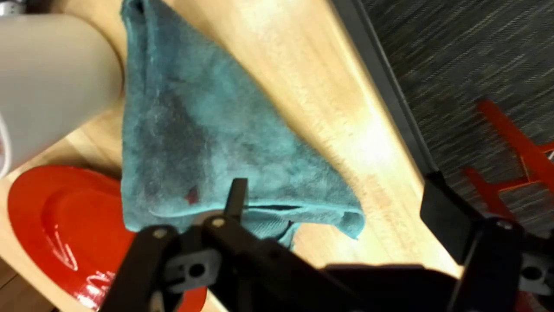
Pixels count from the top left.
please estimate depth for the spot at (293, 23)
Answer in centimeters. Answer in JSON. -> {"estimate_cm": 22.4}
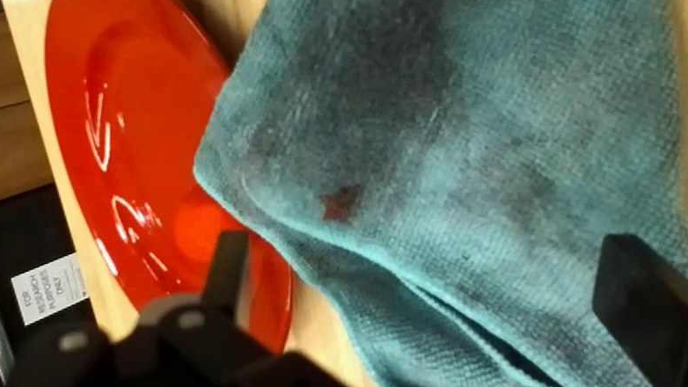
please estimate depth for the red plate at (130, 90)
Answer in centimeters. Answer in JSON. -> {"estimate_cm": 39.3}
